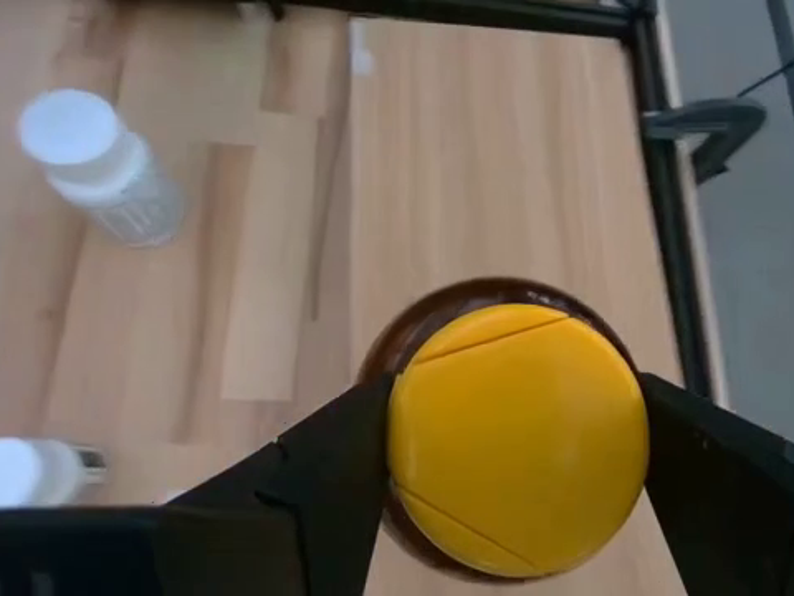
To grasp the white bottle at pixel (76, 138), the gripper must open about 4.9 cm.
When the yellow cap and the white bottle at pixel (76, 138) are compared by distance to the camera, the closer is the yellow cap.
